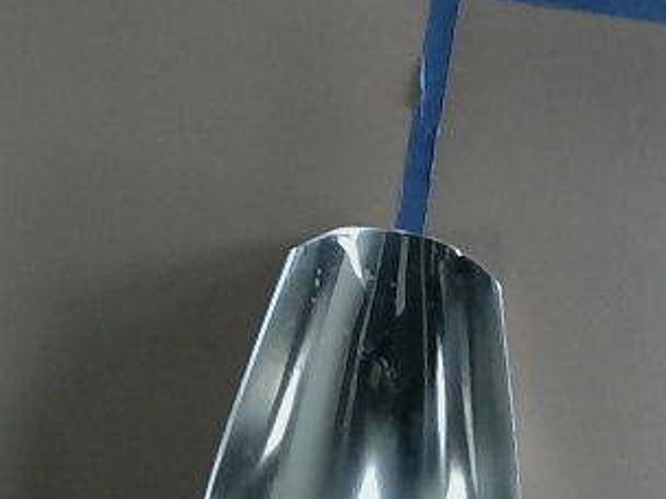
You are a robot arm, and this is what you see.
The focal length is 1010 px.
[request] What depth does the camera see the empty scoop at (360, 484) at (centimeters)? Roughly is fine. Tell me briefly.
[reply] The empty scoop at (360, 484) has a depth from the camera of 32 centimeters.
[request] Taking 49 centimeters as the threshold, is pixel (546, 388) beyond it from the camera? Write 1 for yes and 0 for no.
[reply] 0
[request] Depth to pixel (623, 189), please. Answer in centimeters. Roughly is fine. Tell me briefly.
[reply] The distance between the lens and pixel (623, 189) is 34 centimeters.
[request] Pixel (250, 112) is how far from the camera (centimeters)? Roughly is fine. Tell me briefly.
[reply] In camera coordinates, pixel (250, 112) has a depth of 35 centimeters.
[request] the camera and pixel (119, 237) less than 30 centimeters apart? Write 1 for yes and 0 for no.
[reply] 0
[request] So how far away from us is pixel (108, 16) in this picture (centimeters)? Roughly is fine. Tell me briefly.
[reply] In camera coordinates, pixel (108, 16) has a depth of 36 centimeters.
